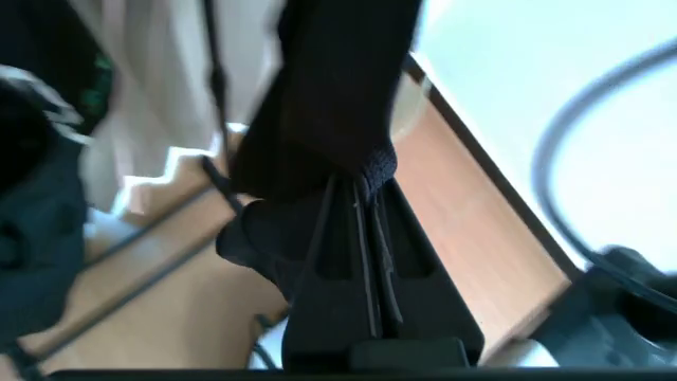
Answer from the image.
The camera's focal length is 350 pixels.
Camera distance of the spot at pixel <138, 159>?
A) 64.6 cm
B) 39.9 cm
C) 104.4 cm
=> C
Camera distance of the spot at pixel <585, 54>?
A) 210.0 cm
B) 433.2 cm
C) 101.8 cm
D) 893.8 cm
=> C
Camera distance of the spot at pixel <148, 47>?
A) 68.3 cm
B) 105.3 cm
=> A
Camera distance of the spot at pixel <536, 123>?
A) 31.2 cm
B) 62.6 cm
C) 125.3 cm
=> C
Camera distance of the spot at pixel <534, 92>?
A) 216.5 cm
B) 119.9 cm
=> B
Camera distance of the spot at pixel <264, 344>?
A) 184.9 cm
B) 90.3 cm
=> B
